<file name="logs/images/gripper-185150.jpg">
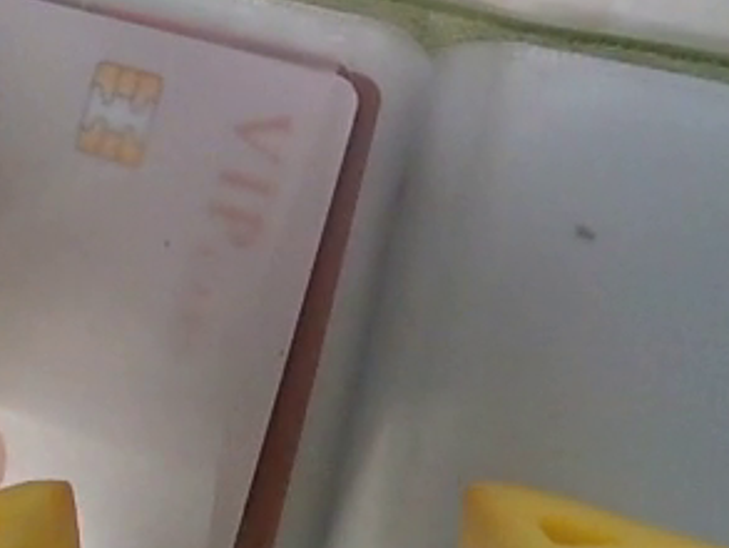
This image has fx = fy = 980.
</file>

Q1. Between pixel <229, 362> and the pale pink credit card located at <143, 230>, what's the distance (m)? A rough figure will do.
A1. 0.02 metres.

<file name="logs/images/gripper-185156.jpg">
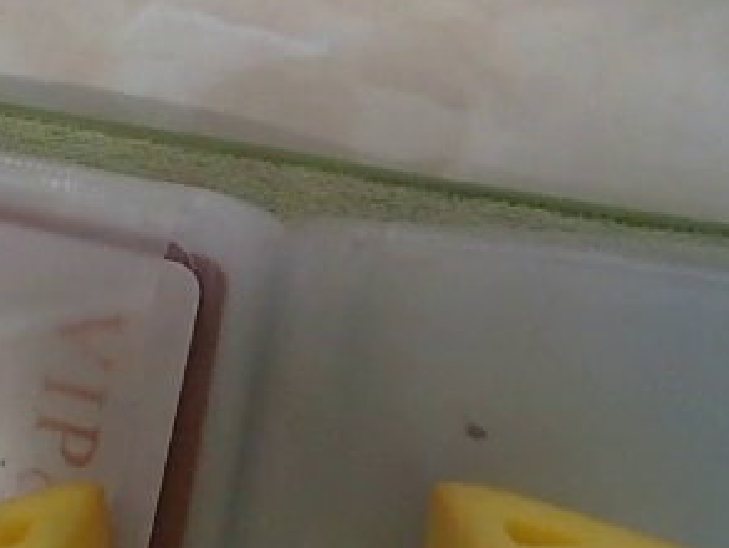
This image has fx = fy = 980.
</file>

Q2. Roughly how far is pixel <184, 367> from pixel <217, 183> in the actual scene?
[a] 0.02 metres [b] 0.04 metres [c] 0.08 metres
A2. a

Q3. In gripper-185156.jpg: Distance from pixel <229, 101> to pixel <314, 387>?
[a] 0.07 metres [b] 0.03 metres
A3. b

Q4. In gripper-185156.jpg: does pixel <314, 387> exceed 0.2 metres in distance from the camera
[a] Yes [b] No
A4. b

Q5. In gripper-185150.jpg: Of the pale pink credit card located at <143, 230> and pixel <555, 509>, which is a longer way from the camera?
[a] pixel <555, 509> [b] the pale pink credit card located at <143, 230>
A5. b

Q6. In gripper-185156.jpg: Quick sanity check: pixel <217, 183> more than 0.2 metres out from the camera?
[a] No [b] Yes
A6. a

